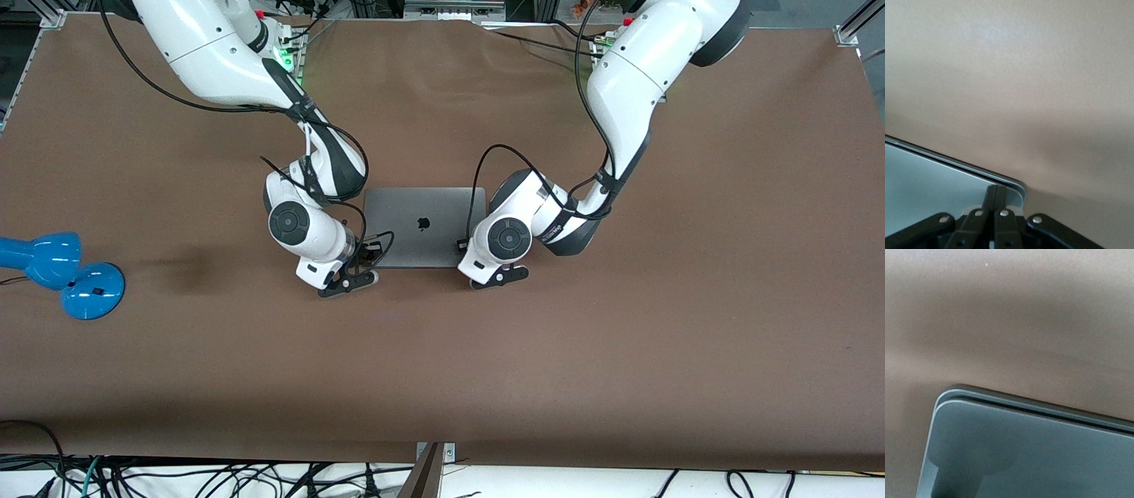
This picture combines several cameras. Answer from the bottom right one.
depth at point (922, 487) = 6 inches
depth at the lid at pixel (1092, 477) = 6 inches
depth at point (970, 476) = 6 inches
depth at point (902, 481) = 6 inches
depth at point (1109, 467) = 6 inches
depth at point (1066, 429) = 6 inches
